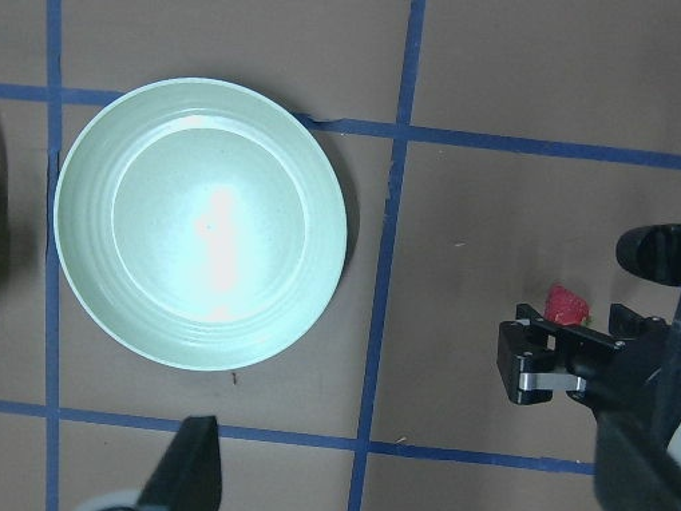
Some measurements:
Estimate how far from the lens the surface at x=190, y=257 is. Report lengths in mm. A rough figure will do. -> 448
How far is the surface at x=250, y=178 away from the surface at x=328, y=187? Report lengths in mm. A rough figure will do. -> 56
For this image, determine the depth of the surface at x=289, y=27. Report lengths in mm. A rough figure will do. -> 422
